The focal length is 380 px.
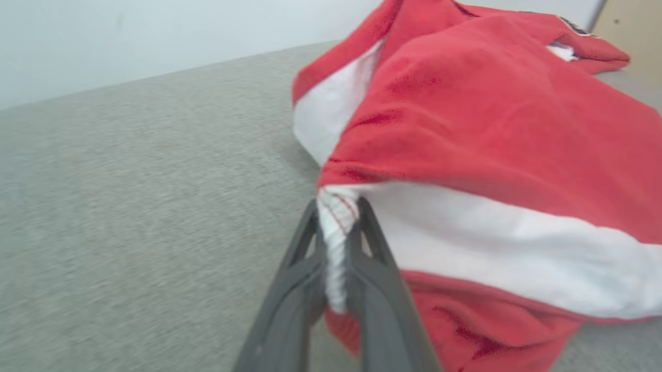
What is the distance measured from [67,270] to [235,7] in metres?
0.428

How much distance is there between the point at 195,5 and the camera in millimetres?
463

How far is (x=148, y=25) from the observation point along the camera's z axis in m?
0.446

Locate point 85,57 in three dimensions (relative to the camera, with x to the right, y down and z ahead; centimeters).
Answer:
(-27.5, -14.4, 42.3)

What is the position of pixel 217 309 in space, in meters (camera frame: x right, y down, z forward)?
(-0.045, 0.050, 0.152)

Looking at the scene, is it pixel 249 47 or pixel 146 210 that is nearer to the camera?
pixel 146 210

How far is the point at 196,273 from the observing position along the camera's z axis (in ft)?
0.537

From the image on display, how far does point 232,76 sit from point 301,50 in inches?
3.88

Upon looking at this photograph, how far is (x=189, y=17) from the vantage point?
0.466 meters

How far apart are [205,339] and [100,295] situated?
0.048 meters

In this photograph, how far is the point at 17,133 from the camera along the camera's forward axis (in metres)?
0.234

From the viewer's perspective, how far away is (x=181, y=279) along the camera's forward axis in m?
0.160

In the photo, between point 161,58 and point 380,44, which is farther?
point 161,58

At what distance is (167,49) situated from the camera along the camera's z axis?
472 millimetres

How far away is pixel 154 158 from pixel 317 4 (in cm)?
42.6

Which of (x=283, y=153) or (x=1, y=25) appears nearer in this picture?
(x=283, y=153)

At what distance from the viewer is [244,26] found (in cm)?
51.4

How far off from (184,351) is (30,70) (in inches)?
16.36

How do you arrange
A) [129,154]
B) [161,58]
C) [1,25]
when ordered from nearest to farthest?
[129,154] → [1,25] → [161,58]

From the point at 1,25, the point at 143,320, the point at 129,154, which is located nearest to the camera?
the point at 143,320

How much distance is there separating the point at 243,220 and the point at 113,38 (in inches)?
14.38

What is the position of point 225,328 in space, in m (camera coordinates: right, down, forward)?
(-0.041, 0.055, 0.146)

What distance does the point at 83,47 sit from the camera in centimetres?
41.8
